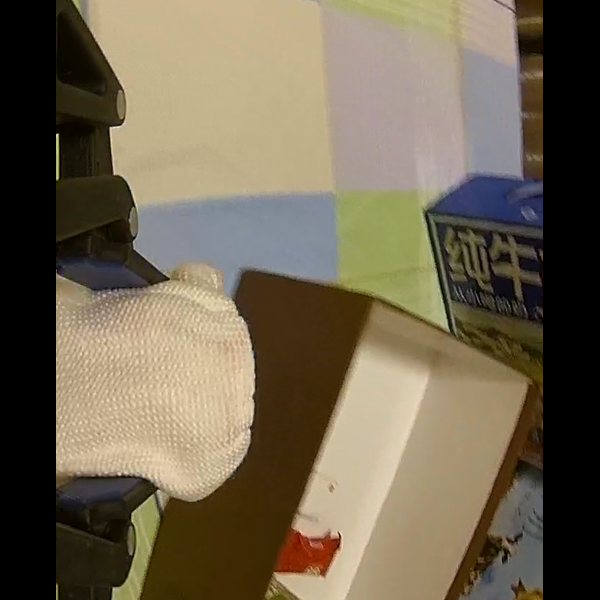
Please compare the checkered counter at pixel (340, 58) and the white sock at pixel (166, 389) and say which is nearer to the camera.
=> white sock
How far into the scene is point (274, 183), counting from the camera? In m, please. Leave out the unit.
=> 0.357
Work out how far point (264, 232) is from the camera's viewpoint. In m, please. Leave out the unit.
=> 0.360
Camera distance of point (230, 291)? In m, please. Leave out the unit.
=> 0.350
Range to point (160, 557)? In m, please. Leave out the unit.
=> 0.328
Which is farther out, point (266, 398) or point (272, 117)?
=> point (272, 117)
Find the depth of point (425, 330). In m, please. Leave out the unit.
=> 0.337
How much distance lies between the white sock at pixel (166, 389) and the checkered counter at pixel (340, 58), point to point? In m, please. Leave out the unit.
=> 0.326
